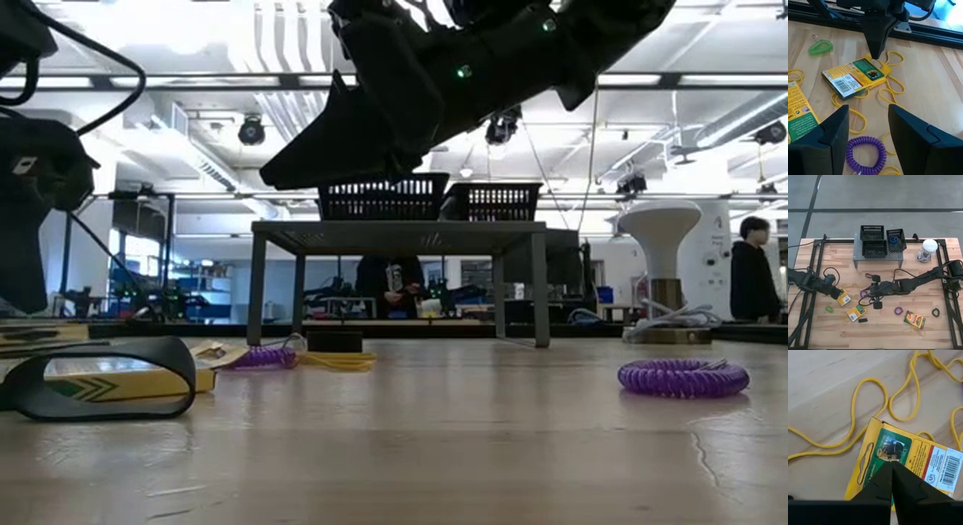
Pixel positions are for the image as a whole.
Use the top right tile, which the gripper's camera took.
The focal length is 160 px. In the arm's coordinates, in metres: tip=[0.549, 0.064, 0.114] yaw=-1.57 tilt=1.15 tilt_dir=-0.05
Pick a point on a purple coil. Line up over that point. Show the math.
Purple coil: pixel (865, 150)
Spot straight below the gripper: (854, 168)
Error right in the picture ≈ 0.014 m
Error up in the picture ≈ 0.024 m
Picture right, in the arm's axes = (cos(yaw), sin(yaw)) = (cos(-1.57), sin(-1.57)) = (0.001, -1.000)
Picture up, in the arm's axes = (-sin(yaw), cos(yaw)) = (1.000, 0.001)
Move = error right * picture right + error up * picture up = 0.014 * (0.001, -1.000) + 0.024 * (1.000, 0.001) = (0.024, -0.014) m
New position = tip + move = (0.549, 0.064) + (0.024, -0.014) = (0.573, 0.050) m
Length of the move = sqrt(0.024^2 + (-0.014)^2) = 0.028 m
Lined up before moving (within 0.02 m)? 0.028 >= 0.02, so no
